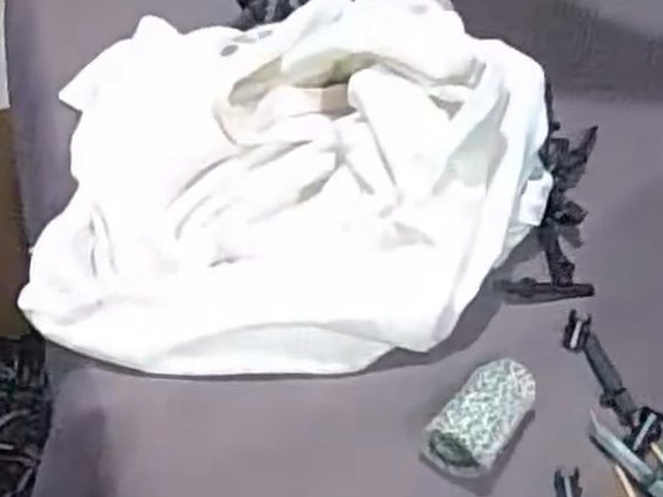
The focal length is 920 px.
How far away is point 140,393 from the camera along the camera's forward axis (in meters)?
0.341

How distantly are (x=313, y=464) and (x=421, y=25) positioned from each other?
0.588ft

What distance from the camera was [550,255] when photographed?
1.218 feet

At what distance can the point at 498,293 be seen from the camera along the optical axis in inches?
14.19

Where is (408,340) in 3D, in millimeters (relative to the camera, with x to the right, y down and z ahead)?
(29, 34, 336)

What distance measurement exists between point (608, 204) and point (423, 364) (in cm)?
11.8

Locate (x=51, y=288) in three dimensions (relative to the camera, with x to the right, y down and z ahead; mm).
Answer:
(-106, 16, 353)

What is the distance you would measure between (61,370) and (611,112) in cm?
26.7

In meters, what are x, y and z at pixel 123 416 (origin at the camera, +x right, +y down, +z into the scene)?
(-0.076, 0.062, 0.334)

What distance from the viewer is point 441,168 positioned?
1.096ft

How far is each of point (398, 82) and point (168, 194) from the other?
0.326 feet

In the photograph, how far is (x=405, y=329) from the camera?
333 mm

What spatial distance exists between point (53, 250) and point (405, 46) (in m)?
0.159

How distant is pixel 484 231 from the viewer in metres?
0.340

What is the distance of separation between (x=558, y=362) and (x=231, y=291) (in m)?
0.126

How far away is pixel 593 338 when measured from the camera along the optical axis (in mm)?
343

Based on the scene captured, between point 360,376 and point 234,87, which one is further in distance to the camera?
point 234,87

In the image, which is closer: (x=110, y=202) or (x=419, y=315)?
(x=419, y=315)

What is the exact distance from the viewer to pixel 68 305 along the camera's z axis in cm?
34.9

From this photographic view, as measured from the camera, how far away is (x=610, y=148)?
41.4 cm
